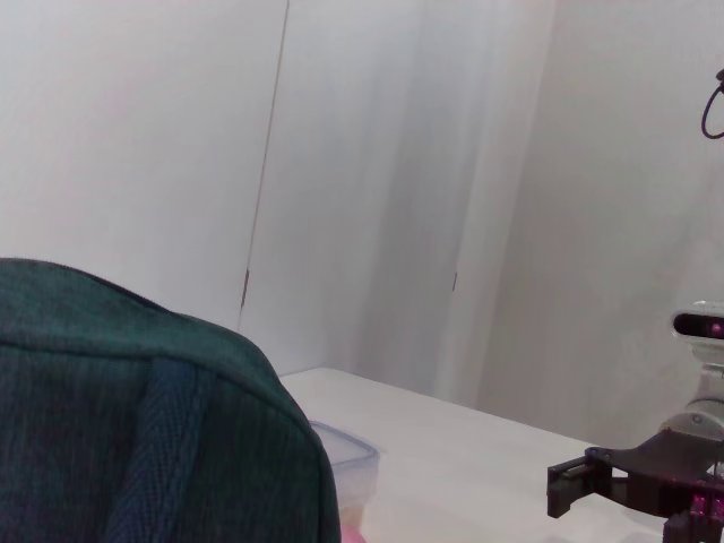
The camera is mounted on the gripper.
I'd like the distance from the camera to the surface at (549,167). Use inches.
69.3 in.
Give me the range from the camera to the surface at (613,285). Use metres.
1.715 m.
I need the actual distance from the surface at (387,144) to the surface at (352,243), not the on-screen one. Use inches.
6.6 in.
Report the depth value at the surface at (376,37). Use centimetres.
96.7 cm.
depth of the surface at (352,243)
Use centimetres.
103.1 cm.
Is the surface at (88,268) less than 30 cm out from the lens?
No.
